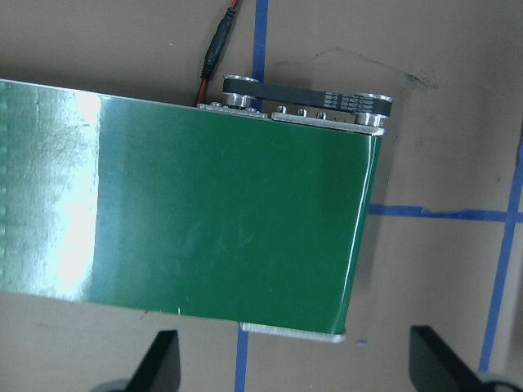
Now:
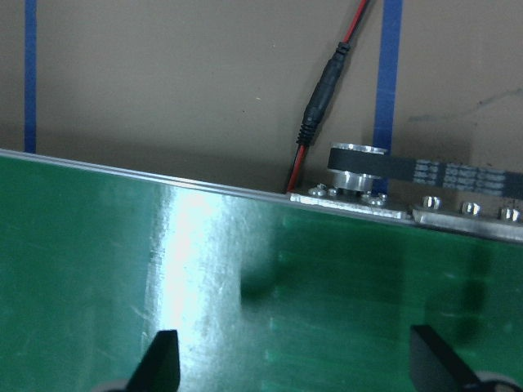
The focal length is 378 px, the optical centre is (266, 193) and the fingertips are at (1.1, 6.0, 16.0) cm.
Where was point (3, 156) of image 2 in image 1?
out of view
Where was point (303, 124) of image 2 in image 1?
[205, 64]
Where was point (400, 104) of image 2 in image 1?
[268, 53]
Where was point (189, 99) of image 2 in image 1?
[116, 41]
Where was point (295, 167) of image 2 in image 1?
[200, 94]
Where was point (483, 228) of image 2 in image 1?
[307, 121]
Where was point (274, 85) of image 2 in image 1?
[183, 35]
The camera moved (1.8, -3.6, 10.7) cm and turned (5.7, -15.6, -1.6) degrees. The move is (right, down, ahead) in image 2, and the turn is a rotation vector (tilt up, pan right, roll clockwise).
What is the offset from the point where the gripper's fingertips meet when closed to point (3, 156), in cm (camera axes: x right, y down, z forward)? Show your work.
In image 1: out of view, so can't triangulate
Depth ≈ 19.7 cm
Right of the camera = (x - centre x) × depth / focal length = (3 - 266) × 19.7 / 378 = -13.7 cm
Down from the camera = (y - centre y) × depth / focal length = (156 - 193) × 19.7 / 378 = -1.9 cm
From the fingertips = (right, down, depth) - fingertips = (-13.7, -1.9, 19.7) - (1.1, 6.0, 16.0) = (-14.8, -7.9, 3.7) cm
Between the fingers? no
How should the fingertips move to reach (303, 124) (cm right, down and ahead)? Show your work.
In image 1: (205, 64)
Lens distortion: small
Corrected for the turn = (205, 64) rotated by (-5.7, 15.6, 1.6) degrees = (312, 105)
Shift in y = 105 - 124 = -19 px
Pixels from centre = 105 - 193 = -88 px
Depth = (focal length × move down - pixels from centre × move ahead) / shift = (378 × (-3.6) - (-88) × 10.7) / (-19) = (-1360.8 - (-941.6)) / (-19) = -419.2 / (-19) = 22.1 cm
Right of the camera = (x - centre x) × depth / focal length = (303 - 266) × 22.1 / 378 = 2.2 cm
Down from the camera = (y - centre y) × depth / focal length = (124 - 193) × 22.1 / 378 = -4.0 cm
From the fingertips = (right, down, depth) - fingertips = (2.2, -4.0, 22.1) - (1.1, 6.0, 16.0) = (1.1, -10.0, 6.1) cm
Between the fingers? no
